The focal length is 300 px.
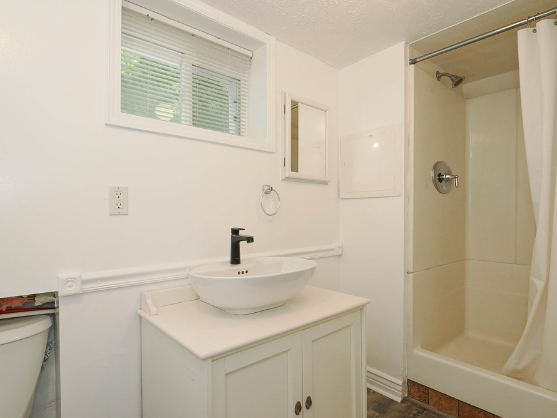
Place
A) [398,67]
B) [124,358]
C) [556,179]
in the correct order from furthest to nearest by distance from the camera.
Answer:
1. [398,67]
2. [556,179]
3. [124,358]

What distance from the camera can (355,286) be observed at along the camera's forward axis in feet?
6.80

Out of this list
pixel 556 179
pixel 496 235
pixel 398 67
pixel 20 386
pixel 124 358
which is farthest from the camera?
pixel 496 235

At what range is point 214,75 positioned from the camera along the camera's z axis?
67.1 inches

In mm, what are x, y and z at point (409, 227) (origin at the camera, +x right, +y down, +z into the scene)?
(811, 116, 1856)

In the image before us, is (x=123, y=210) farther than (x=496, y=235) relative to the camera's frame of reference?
No

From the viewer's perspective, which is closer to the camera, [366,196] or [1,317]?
[1,317]

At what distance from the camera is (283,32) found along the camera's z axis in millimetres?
1729

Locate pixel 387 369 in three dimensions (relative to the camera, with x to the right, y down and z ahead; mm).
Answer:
(683, 1015, 1873)

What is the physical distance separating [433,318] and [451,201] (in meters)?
0.89

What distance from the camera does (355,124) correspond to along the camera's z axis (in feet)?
6.86

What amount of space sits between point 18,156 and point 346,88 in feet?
6.28

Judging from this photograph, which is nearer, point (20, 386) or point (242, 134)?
point (20, 386)

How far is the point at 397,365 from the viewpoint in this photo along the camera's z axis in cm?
182

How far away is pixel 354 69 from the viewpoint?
210cm

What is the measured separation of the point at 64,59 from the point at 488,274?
9.82 ft

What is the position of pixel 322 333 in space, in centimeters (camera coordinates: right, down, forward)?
(17, 49, 117)

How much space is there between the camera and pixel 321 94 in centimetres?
206

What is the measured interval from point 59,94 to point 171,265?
0.79 meters

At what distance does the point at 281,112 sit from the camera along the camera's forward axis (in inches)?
70.8

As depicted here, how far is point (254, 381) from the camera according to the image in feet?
3.15

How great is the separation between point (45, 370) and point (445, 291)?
2378 millimetres

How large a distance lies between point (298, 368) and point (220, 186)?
901mm
